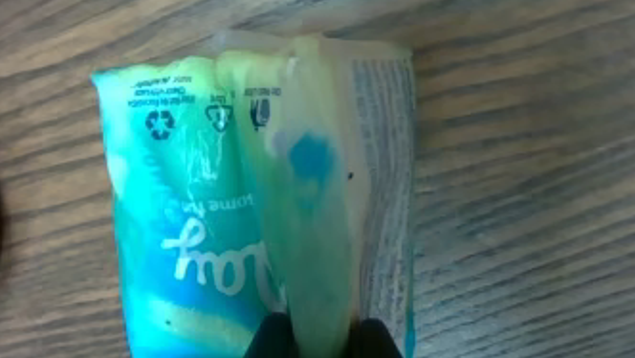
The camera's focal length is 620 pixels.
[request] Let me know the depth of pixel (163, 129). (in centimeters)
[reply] About 9.9 centimeters.
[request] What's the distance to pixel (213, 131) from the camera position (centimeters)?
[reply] 9.6 centimeters, roughly.
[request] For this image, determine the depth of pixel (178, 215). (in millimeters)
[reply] Close to 100 millimeters.
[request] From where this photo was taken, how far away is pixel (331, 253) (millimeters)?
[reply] That's 89 millimeters.
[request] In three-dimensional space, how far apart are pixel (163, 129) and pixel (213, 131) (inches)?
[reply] Around 0.3 inches.
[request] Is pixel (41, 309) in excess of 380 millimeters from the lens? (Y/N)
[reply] N
